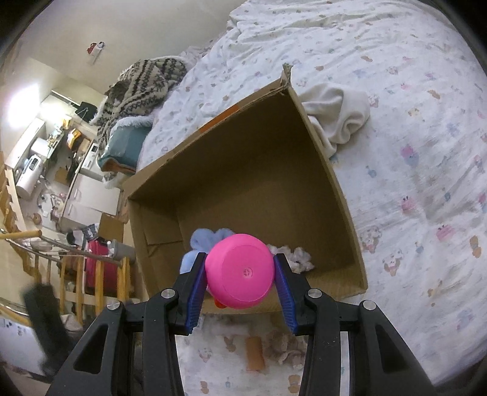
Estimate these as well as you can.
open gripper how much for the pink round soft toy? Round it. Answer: About 4 cm.
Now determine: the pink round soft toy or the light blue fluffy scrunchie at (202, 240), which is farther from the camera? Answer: It would be the light blue fluffy scrunchie.
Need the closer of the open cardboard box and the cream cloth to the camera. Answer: It's the open cardboard box.
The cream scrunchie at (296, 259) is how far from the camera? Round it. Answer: It's 21 cm away.
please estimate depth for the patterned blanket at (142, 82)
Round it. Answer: I'd estimate 63 cm.
